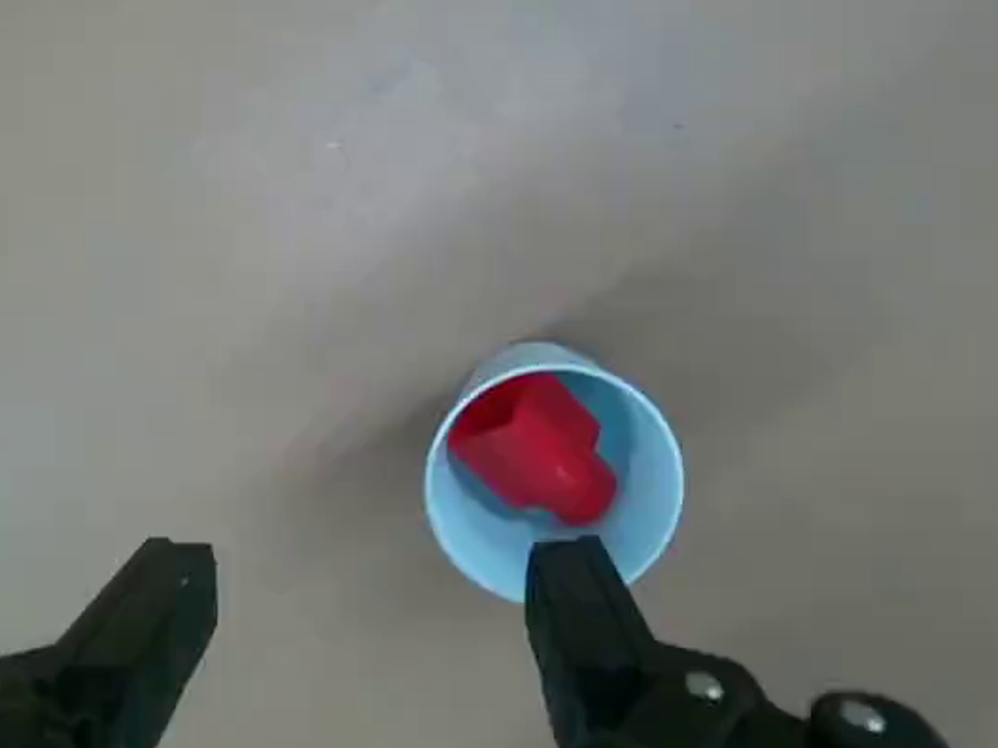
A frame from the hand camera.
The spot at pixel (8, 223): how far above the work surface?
0.0 in
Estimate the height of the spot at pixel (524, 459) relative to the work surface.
2.5 in
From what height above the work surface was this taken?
11.4 in
